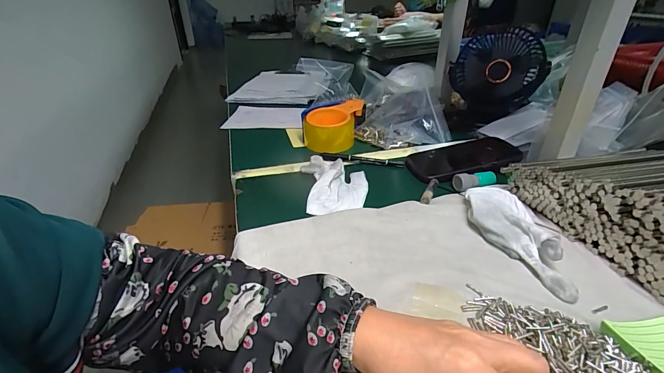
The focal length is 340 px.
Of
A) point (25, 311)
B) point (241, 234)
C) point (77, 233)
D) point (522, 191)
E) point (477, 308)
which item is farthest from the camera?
point (522, 191)

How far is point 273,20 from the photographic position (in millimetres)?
2227

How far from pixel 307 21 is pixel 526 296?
6.397 feet

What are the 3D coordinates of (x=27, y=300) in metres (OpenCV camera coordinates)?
(-0.178, 0.067, 0.198)

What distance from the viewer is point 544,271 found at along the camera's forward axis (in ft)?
1.121

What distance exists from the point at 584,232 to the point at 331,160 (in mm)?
349

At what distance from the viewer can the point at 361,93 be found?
29.88 inches

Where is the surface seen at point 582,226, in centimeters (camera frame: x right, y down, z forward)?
(28.5, 4.5, 38.4)

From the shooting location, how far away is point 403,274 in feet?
1.148

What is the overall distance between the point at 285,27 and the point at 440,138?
5.926ft

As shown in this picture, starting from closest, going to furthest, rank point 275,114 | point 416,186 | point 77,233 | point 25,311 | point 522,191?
point 25,311
point 77,233
point 522,191
point 416,186
point 275,114

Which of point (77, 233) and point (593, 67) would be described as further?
point (593, 67)

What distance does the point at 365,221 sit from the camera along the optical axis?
1.380 ft

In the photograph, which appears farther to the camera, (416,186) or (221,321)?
(416,186)

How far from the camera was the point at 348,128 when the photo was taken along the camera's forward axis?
61.0 cm

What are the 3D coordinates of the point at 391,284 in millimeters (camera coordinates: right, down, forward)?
(60, 99, 340)

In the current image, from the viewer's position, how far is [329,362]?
0.737 ft

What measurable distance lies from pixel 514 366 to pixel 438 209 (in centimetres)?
24.7

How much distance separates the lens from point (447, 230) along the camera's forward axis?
1.348 feet

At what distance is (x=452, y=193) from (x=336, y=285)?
0.286m

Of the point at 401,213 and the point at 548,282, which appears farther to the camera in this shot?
the point at 401,213

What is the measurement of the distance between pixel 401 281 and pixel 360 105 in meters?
0.391

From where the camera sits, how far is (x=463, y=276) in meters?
0.347
